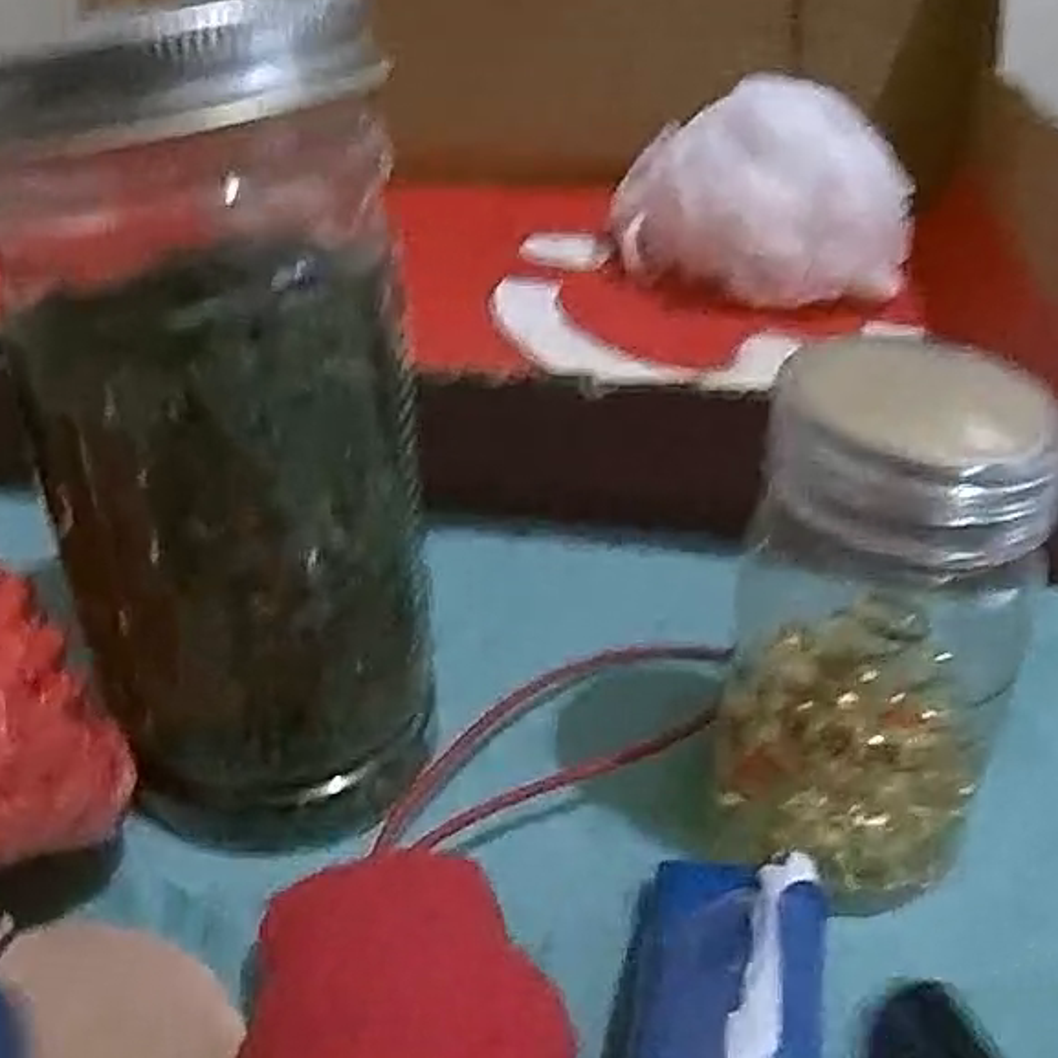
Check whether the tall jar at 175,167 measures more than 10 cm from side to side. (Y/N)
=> N
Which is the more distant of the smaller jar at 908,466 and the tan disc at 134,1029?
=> tan disc
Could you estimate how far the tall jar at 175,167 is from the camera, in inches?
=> 4.5
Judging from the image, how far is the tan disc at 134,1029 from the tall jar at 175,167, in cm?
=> 11.1
